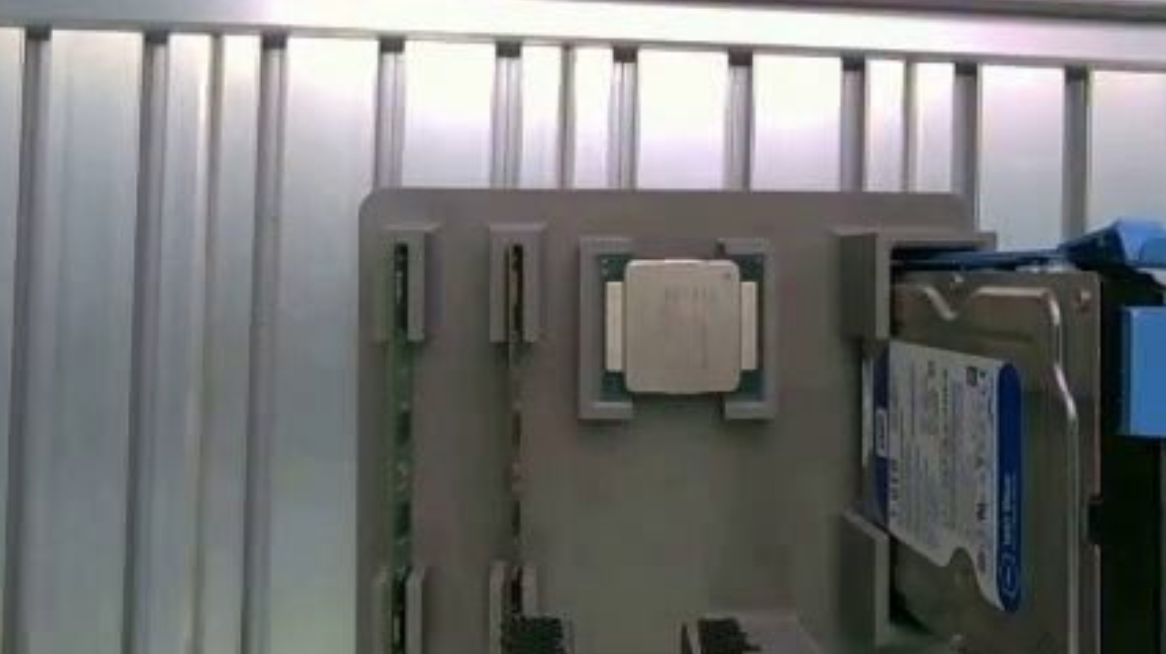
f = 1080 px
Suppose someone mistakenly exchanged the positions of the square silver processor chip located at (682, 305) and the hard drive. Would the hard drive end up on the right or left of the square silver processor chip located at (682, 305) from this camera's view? left
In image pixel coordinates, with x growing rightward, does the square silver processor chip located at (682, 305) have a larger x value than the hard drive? no
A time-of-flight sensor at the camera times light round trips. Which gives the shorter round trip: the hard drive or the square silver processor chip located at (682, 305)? the hard drive
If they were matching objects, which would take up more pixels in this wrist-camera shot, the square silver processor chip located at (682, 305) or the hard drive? the hard drive
